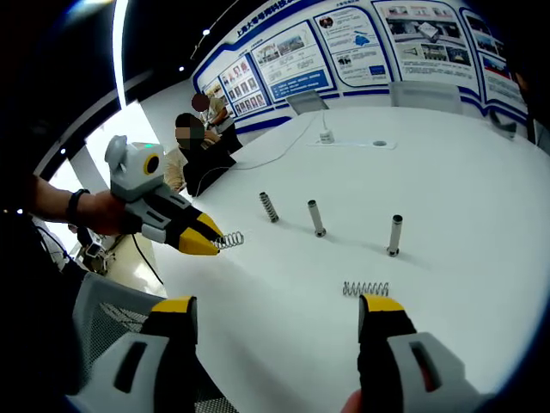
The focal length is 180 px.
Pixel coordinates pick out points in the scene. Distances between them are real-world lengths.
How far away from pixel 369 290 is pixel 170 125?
190.72 inches

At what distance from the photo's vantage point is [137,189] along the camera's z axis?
0.556 feet

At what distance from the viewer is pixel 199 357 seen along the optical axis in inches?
6.36

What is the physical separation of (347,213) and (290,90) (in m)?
2.67

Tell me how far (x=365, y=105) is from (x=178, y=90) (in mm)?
4377

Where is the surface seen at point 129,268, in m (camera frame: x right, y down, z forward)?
(-2.274, 0.834, 1.970)

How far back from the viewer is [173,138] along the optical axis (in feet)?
11.85

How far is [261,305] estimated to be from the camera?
8.08 inches

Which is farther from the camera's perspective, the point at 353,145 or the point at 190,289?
the point at 353,145

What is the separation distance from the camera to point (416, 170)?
28.3cm

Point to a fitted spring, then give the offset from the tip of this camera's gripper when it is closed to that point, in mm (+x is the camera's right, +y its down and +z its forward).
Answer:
[268, 207], offset (-21, -71, 182)

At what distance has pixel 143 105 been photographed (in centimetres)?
282.8

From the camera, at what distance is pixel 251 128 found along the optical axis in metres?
3.41

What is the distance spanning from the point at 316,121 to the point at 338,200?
2.196ft

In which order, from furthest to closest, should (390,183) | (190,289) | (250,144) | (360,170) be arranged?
(250,144), (360,170), (390,183), (190,289)

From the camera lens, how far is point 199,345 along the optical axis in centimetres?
17.7

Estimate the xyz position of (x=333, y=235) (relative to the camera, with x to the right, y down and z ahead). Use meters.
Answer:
(0.080, 0.032, 0.252)

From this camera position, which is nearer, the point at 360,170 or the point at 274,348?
the point at 274,348
